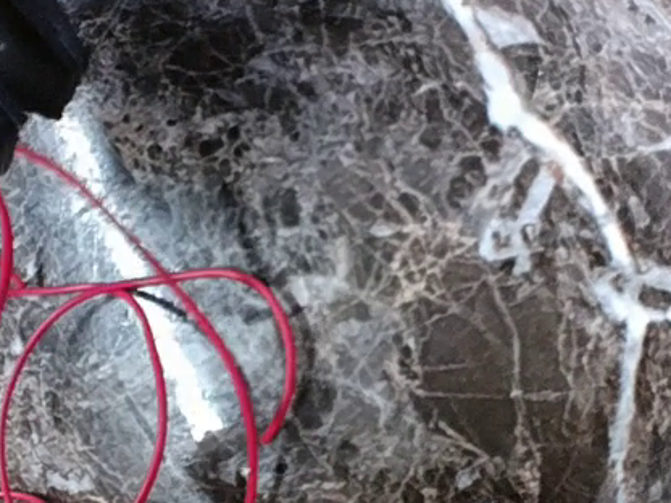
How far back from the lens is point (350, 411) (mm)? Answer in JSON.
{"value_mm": 105}

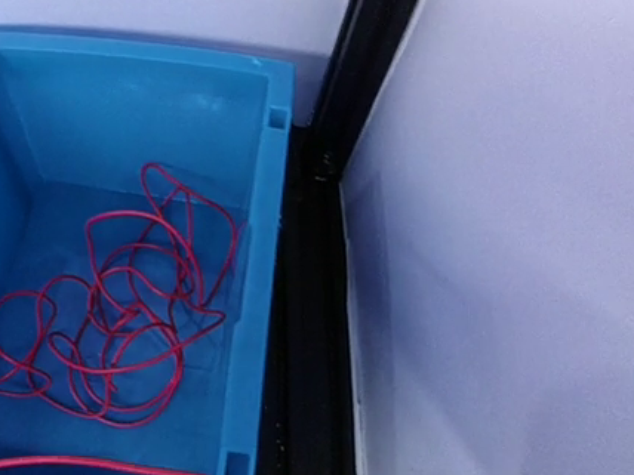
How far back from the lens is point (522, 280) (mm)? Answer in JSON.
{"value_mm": 167}

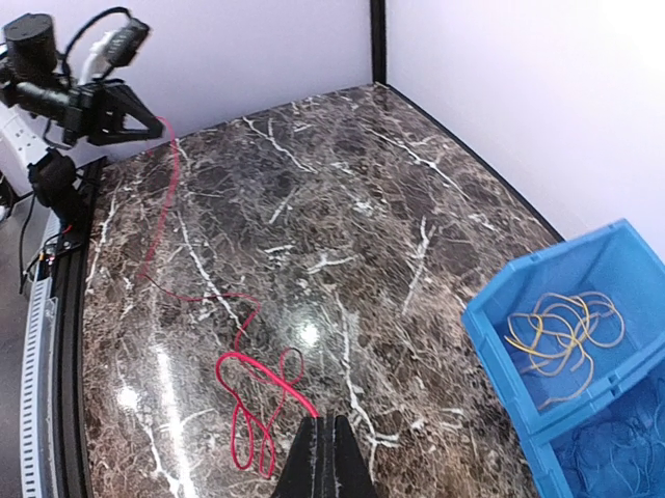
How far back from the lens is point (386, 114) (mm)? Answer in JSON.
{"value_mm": 707}

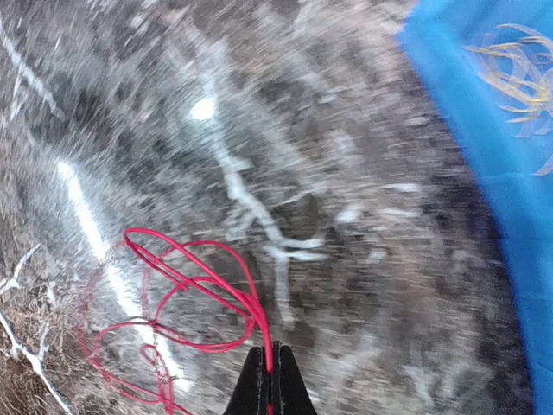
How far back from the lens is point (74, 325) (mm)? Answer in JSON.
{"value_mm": 168}

